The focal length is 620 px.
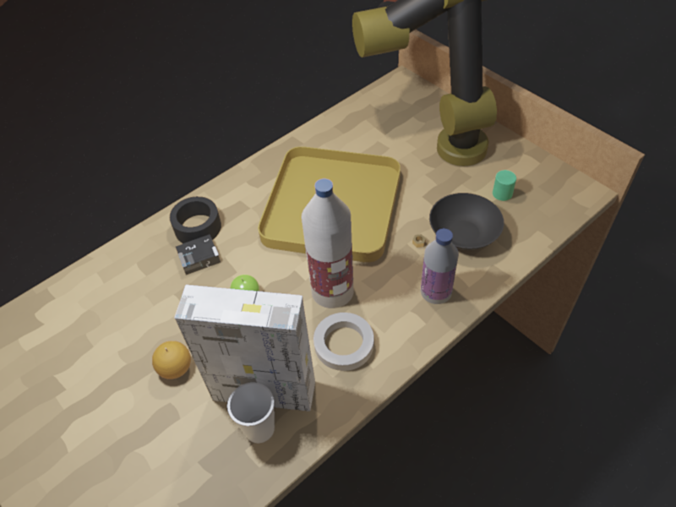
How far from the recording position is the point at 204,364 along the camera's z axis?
1.040 m

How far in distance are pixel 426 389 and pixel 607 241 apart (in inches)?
35.84

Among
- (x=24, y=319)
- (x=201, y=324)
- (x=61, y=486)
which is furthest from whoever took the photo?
(x=24, y=319)

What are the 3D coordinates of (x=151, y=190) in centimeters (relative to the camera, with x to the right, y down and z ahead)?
(-75.5, -25.5, 253.0)

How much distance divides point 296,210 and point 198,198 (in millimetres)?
220

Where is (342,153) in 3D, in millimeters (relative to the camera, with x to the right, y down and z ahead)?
(11, -242, 1508)

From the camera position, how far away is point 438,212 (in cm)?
138.0

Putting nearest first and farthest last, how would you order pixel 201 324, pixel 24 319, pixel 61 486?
pixel 201 324 < pixel 61 486 < pixel 24 319

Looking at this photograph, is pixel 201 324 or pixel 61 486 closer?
pixel 201 324

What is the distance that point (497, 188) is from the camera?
1.409 m

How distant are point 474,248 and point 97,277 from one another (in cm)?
80.2

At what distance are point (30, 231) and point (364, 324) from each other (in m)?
1.745

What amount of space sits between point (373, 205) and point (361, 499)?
33.77 inches

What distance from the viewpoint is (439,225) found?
137.4 cm

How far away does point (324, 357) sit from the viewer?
1.172 meters

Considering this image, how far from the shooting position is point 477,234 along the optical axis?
4.482 feet

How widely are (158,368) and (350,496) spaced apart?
852mm

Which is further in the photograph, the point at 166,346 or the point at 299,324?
the point at 166,346

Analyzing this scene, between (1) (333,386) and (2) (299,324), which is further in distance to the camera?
(1) (333,386)

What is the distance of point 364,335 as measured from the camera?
1.198 meters

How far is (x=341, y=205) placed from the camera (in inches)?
42.79

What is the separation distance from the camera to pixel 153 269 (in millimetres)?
1349

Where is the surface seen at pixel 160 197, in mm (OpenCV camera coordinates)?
(-714, -225, 2505)
